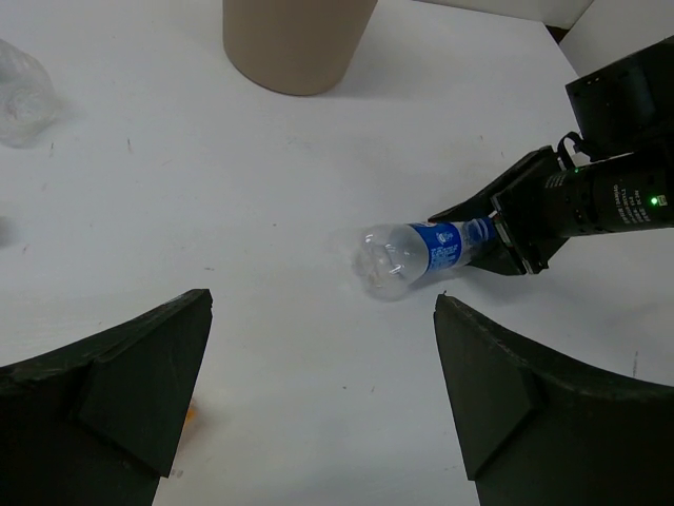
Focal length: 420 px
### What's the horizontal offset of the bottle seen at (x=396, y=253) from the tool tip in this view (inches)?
2.3 to the right

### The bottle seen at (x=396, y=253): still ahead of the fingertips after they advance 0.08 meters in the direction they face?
yes

